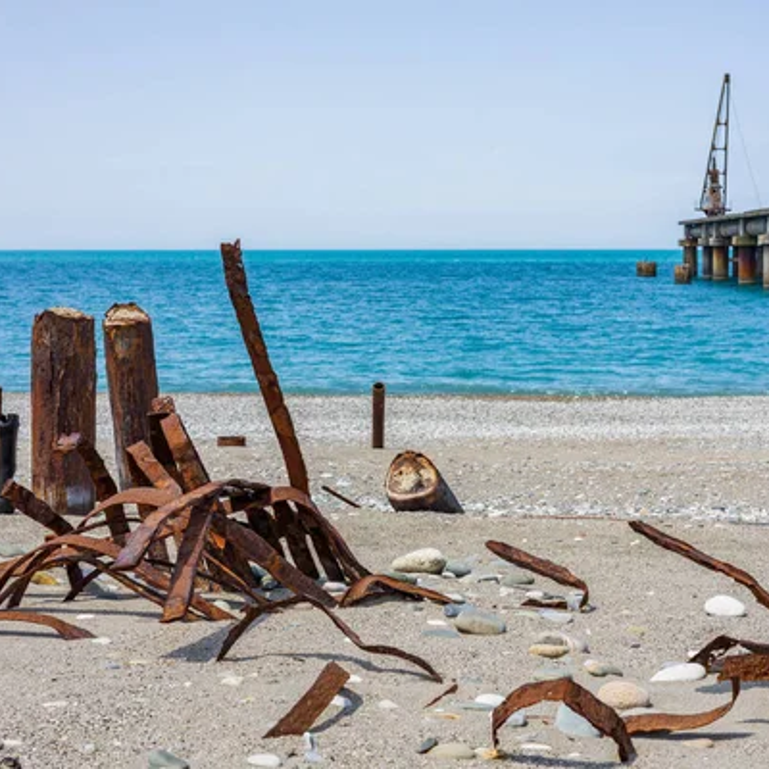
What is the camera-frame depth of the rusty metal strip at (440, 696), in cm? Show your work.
Edge pixels: (426, 708), (456, 681)
Physical size parallel to the image plane ~ 12.6 cm
Size in pixels = sqrt((456 - 426)**2 + (708 - 681)**2) = 40 px
Focal length ~ 1180 px
Depth = focal length * physical size / size in pixels = 1180 * 12.6 / 40 = 371.7 cm
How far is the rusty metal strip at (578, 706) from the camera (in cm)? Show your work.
Edge pixels: (491, 717), (630, 734)
Physical size parallel to the image plane ~ 38.4 cm
Size in pixels = sqrt((630 - 491)**2 + (734 - 717)**2) = 140 px
Depth = focal length * physical size / size in pixels = 1180 * 38.4 / 140 = 323.7 cm
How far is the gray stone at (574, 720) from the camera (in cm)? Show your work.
Edge pixels: (556, 708), (600, 737)
Physical size parallel to the image plane ~ 15.3 cm
Size in pixels = sqrt((600 - 556)**2 + (737 - 708)**2) = 53 px
Depth = focal length * physical size / size in pixels = 1180 * 15.3 / 53 = 340.6 cm
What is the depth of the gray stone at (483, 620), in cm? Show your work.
Edge pixels: (452, 620), (506, 627)
Physical size parallel to the image plane ~ 20.7 cm
Size in pixels = sqrt((506 - 452)**2 + (627 - 620)**2) = 54 px
Depth = focal length * physical size / size in pixels = 1180 * 20.7 / 54 = 452.3 cm
